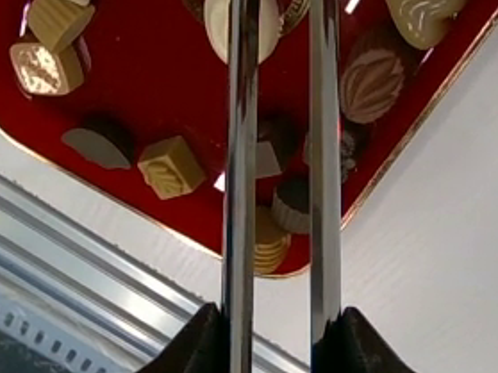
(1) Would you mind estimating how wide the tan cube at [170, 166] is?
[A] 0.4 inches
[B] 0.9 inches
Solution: B
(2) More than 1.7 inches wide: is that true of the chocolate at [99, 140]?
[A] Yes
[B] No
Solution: B
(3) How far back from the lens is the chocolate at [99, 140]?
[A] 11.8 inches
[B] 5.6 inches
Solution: A
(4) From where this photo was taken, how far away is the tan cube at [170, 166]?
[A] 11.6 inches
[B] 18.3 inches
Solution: A
